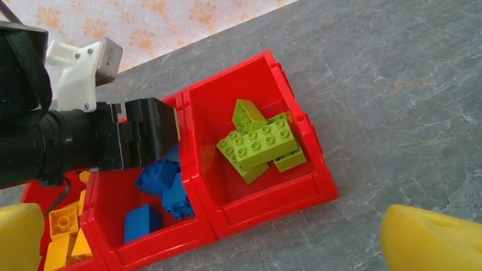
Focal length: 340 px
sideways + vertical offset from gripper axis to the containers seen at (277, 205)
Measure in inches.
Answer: 2.4 to the right / 6.1 down
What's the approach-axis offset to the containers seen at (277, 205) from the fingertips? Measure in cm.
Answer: 16.6
